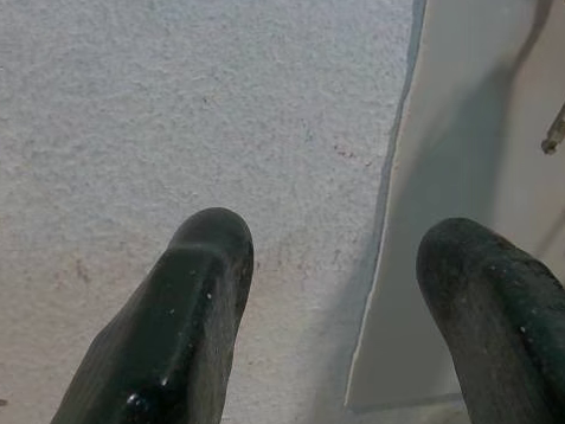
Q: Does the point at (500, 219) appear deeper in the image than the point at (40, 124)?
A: Yes
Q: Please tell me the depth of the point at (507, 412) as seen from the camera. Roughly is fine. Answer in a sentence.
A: In this image, the depth of the point at (507, 412) is roughly 7 cm.
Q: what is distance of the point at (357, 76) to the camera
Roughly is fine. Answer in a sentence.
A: The point at (357, 76) sits 14 cm from the camera.
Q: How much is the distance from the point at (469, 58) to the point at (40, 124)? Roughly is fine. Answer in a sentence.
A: The real-world distance between the point at (469, 58) and the point at (40, 124) is approximately 12 cm.
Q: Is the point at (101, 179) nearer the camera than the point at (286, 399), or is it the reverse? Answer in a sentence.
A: Depth-wise, of the point at (101, 179) and the point at (286, 399), the nearer is the point at (101, 179).
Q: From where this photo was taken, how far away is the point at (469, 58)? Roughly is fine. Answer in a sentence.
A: By my estimate, the point at (469, 58) is 14 cm from the camera.
